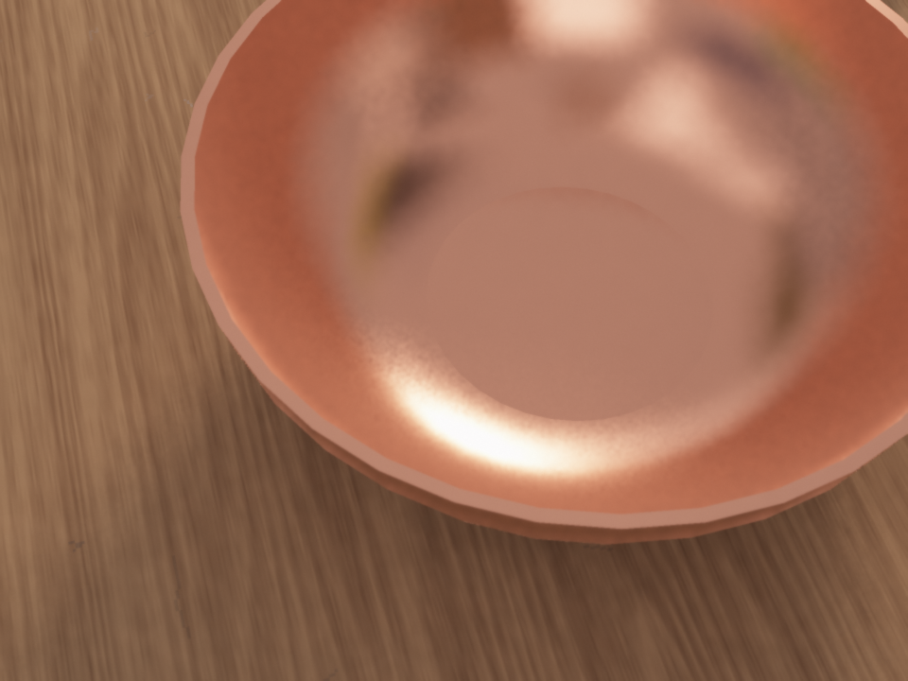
The bowl seen at <567, 249> is at a depth of 35.2 cm.
Of the surface at <569, 93> and the surface at <817, 364>, the shallower in depth is the surface at <817, 364>.
The camera depth at the surface at <366, 226> is 34.8 cm.
Comparing the surface at <669, 461> with the surface at <181, 93>, the object at greater depth is the surface at <181, 93>.
Measured from the camera, the surface at <635, 382> is 33.0 cm away.
The surface at <730, 201> lies at roughly 35.7 cm from the camera.
